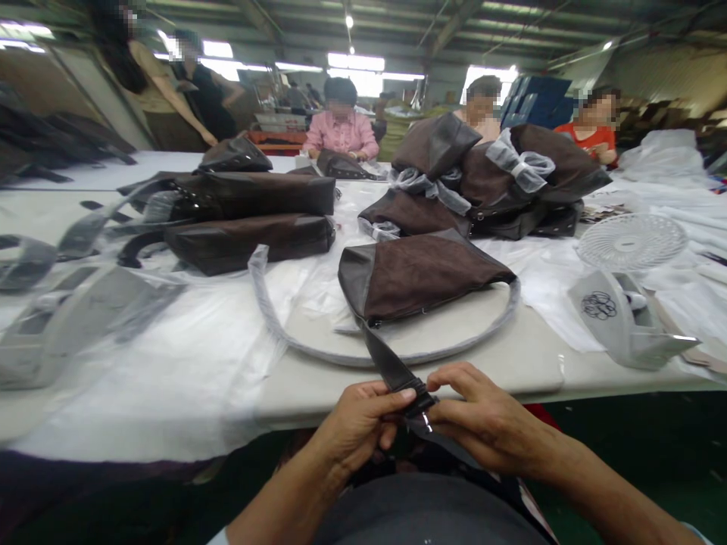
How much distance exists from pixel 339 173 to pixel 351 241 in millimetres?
657

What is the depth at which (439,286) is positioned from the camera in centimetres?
40.6

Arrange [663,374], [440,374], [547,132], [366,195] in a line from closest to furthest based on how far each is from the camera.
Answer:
1. [440,374]
2. [663,374]
3. [547,132]
4. [366,195]

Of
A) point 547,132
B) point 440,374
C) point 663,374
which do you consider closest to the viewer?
point 440,374

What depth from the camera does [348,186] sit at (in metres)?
1.051

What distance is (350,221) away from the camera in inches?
28.62

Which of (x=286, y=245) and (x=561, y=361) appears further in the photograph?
(x=286, y=245)

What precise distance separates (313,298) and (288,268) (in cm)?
12.5

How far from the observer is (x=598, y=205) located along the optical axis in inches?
28.32

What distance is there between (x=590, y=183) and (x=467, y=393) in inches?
27.49

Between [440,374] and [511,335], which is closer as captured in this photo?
[440,374]

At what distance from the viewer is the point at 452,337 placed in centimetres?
40.0

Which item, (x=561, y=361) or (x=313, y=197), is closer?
(x=561, y=361)

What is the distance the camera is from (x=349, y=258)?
442 millimetres

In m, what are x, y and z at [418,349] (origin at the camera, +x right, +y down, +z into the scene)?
(0.091, 0.166, 0.380)

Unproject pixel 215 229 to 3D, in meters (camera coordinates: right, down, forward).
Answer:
(-0.268, -0.106, 0.476)

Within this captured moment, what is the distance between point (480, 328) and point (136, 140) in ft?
8.811

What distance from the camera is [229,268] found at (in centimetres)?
53.2

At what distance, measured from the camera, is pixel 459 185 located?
641 mm

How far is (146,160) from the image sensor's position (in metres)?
1.285

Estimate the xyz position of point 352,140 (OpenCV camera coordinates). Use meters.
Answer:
(-0.058, -1.090, 1.479)

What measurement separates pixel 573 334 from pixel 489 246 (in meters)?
0.340

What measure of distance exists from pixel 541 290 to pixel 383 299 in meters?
0.382
